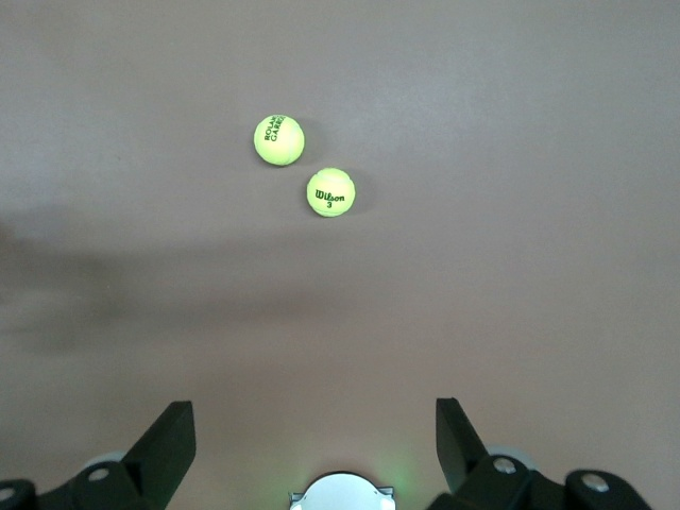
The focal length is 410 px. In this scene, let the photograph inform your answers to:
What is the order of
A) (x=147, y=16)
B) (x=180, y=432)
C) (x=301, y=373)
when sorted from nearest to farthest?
1. (x=180, y=432)
2. (x=147, y=16)
3. (x=301, y=373)

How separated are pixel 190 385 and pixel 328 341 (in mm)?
245

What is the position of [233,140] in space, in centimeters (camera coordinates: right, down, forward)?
(-16.0, -16.9, 59.9)

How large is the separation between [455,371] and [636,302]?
310mm

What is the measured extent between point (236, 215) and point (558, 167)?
0.487 m

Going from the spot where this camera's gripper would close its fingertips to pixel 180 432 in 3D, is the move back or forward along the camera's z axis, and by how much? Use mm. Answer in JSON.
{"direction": "back", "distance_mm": 27}

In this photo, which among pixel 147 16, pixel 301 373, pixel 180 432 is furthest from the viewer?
pixel 301 373

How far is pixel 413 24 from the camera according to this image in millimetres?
565

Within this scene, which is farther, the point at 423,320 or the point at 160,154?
the point at 423,320

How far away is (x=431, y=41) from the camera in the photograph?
1.870 feet

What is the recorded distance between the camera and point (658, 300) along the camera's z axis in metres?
0.652

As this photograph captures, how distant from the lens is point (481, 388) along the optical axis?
0.687m

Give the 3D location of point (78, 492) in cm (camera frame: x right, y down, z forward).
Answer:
(-6.3, 5.7, 9.8)

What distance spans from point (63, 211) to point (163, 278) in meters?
0.178

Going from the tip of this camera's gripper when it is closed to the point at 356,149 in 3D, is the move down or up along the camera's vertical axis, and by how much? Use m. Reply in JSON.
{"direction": "up", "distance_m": 0.217}

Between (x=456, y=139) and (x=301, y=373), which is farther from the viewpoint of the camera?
(x=301, y=373)

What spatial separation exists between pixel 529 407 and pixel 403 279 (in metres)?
0.318

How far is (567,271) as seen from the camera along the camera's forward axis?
2.107ft

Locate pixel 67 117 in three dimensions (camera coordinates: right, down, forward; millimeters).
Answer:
(-399, -202, 591)

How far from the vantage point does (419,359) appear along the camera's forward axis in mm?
675

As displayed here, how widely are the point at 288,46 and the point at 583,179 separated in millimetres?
473

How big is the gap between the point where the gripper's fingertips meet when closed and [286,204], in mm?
482

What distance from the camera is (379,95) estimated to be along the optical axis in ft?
1.921

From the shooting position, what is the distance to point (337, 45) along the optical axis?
1.873ft

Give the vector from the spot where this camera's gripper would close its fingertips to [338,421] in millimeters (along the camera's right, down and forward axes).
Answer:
(4, 221, 536)

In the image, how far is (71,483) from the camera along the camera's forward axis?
0.335ft
